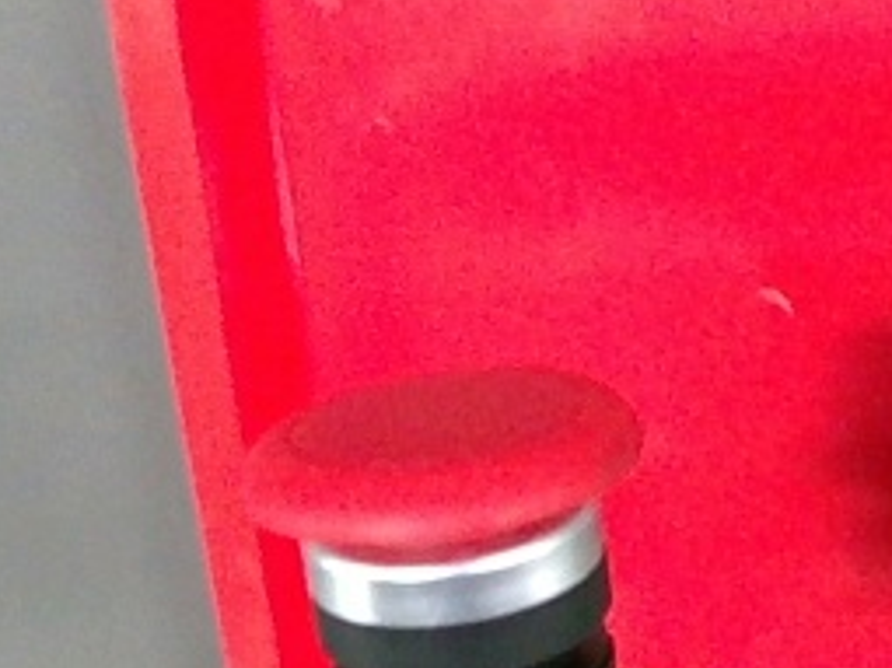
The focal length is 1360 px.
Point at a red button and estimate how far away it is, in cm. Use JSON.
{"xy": [435, 463], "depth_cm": 12.8}
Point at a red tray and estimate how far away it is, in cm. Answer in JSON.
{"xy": [652, 92], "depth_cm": 29.9}
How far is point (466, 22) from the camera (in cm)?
29.4
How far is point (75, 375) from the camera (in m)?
0.332
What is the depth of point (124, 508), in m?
0.346
